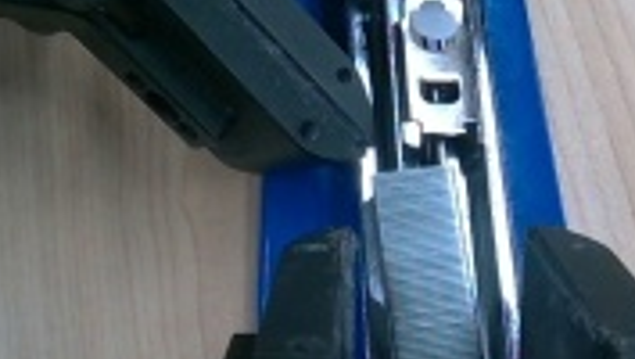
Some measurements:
Does the gap between the lens and the point at column 1, row 66 exceed 10 centimetres? Write 1 for yes and 0 for no.
1

How far is it from the point at column 220, row 346 over to the point at column 281, row 138?
4.4 centimetres

Is the camera closer to the point at column 281, row 138 than to the point at column 105, row 335? Write 1 for yes and 0 for no.
1

Depth of the point at column 629, row 84 minus depth of the point at column 392, row 357?
5.4 centimetres

